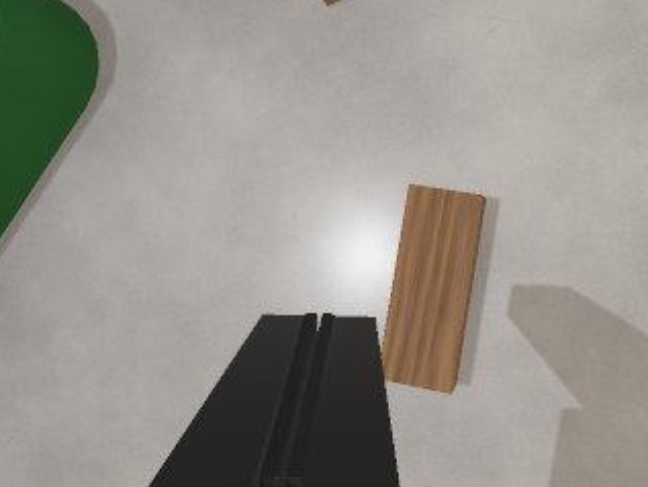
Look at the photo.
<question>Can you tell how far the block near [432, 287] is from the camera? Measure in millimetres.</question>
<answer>~217 mm</answer>
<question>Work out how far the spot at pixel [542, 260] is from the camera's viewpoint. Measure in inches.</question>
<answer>~8.9 in</answer>
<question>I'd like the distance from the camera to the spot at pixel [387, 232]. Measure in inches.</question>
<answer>~9.4 in</answer>
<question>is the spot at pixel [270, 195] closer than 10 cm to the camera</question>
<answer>No</answer>
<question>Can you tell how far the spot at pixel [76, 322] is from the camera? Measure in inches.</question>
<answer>~10.7 in</answer>
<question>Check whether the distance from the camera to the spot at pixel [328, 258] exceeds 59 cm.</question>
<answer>No</answer>
